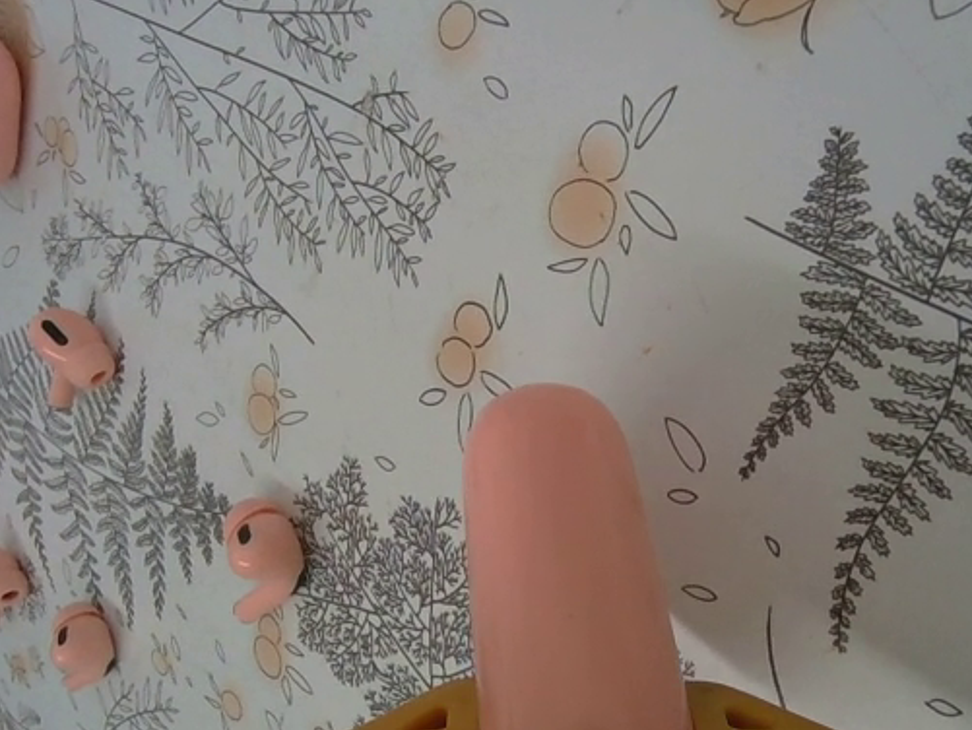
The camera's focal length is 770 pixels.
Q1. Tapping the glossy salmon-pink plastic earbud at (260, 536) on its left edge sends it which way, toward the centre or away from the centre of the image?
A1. toward the centre

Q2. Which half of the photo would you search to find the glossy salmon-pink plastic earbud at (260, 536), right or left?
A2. left

